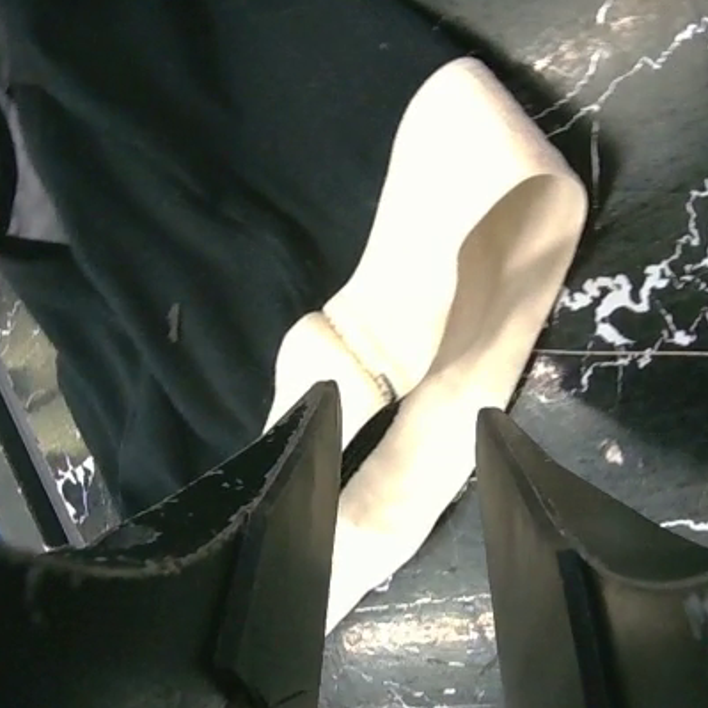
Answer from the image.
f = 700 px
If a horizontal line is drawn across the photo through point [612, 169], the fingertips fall below it.
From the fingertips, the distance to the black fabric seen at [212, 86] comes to 106 mm.
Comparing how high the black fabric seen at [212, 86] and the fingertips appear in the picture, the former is higher.
